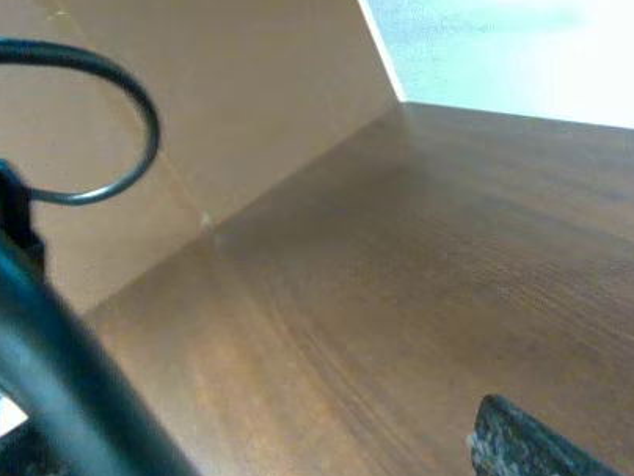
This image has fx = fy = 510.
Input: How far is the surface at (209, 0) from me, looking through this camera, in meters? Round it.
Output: around 0.75 meters
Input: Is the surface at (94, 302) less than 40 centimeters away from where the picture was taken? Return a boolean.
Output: false
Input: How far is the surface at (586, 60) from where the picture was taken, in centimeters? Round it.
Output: around 54 centimeters
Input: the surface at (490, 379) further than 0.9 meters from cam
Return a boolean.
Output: false
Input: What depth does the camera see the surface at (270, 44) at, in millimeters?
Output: around 807 millimeters
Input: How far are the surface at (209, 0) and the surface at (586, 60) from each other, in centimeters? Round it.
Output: around 52 centimeters
